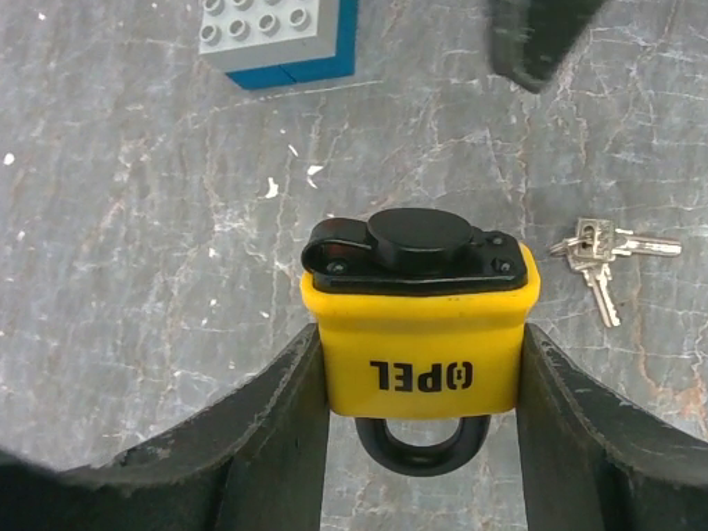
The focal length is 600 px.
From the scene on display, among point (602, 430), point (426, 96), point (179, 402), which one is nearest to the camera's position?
point (602, 430)

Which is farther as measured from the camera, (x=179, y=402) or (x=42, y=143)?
(x=42, y=143)

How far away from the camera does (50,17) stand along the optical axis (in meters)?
0.418

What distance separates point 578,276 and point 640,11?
11.8cm

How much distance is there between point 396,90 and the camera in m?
0.290

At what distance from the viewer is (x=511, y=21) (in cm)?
8.3

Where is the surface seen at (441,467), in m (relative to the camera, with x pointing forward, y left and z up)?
(0.148, -0.022, -0.051)

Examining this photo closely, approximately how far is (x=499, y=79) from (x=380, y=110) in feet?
0.196

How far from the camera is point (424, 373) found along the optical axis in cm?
12.6

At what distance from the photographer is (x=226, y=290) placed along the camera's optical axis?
0.315 meters

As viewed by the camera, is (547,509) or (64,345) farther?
(64,345)

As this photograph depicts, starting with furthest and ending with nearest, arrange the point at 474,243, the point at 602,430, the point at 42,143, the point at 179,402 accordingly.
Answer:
the point at 42,143
the point at 179,402
the point at 474,243
the point at 602,430

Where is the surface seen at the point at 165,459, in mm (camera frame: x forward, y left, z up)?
(77, 23, -24)

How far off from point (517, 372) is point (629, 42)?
186 millimetres

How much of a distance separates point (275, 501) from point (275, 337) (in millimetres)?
210

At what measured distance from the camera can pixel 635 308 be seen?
0.735 ft

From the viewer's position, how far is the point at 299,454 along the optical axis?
10.3 cm

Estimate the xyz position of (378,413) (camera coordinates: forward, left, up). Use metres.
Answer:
(0.133, -0.006, -0.033)

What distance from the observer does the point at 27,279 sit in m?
0.382

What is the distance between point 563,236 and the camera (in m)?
0.242

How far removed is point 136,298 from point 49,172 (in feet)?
0.370

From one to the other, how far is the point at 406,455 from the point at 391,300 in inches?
1.97

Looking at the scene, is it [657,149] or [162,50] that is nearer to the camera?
[657,149]
